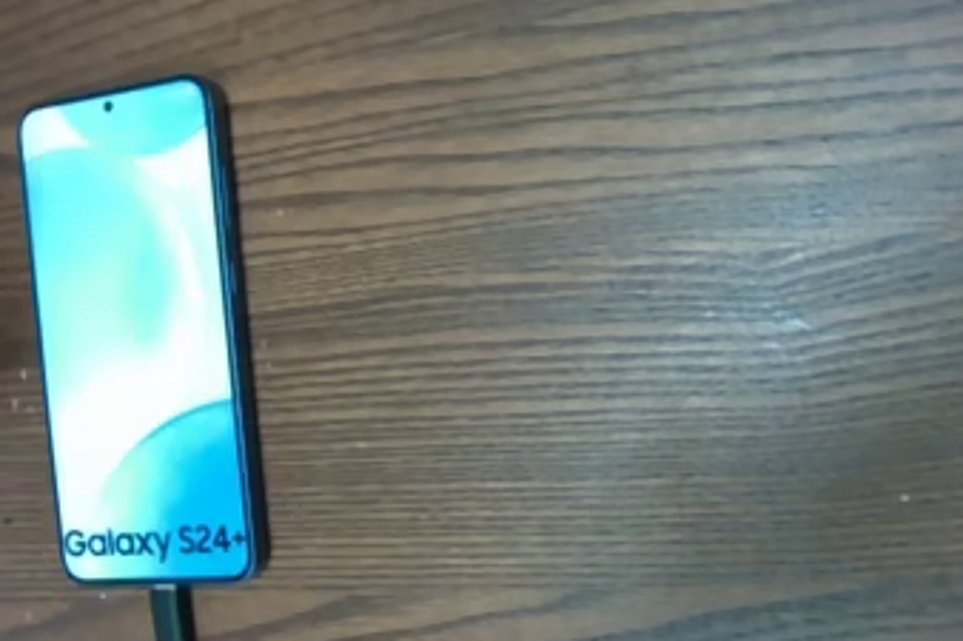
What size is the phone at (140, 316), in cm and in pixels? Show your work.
Actual size ≈ 15.7 cm
Endpoints: (118, 89), (166, 582)
Apparent size = √((166 − 118)² + (582 − 89)²) = 495 px
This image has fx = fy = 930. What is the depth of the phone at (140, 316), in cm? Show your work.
Distance from the camera = focal length × actual size / apparent size = 930 × 15.7 / 495 = 29.5 cm
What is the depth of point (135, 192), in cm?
29.1
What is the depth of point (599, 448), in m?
0.27
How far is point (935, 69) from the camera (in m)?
0.24
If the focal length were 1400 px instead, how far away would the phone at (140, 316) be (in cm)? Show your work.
Distance from the camera = focal length × actual size / apparent size = 1400 × 15.7 / 495 = 44.4 cm
